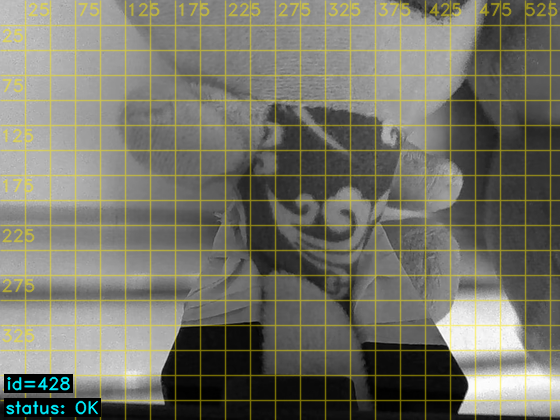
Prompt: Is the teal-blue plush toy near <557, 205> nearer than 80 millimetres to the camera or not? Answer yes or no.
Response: No

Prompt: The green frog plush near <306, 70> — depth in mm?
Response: 94

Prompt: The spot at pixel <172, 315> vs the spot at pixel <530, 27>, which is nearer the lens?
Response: spot at pixel <530, 27>

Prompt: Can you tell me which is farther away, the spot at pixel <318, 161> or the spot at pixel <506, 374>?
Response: spot at pixel <506, 374>

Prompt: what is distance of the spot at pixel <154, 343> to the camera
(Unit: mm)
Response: 170

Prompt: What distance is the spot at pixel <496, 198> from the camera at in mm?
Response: 157

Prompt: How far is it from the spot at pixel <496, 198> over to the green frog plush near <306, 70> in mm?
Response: 107

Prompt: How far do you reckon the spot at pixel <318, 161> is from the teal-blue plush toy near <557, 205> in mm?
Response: 96

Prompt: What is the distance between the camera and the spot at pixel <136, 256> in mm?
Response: 167

